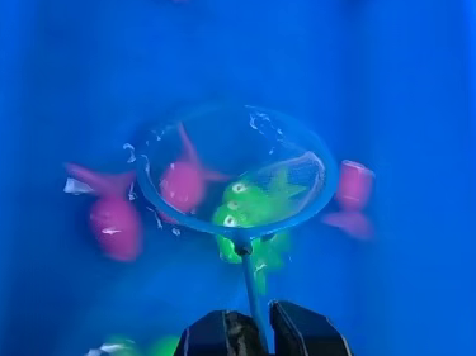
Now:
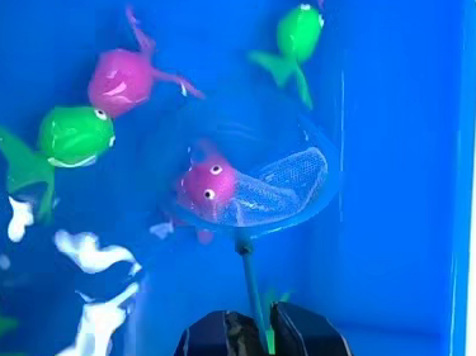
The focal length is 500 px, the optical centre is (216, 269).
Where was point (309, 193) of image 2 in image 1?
moved
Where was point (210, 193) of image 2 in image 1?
moved
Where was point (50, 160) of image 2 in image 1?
moved
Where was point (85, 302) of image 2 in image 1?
out of view
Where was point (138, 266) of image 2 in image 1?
hidden
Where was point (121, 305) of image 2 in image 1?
out of view
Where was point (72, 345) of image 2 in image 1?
out of view
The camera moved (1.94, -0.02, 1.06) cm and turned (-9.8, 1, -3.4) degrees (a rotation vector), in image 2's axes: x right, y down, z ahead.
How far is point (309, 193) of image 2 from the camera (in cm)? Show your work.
Match in image 1: it moved, so can't triangulate
Depth ≈ 18.7 cm
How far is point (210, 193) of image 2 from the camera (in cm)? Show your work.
Match in image 1: it moved, so can't triangulate
Depth ≈ 16.7 cm
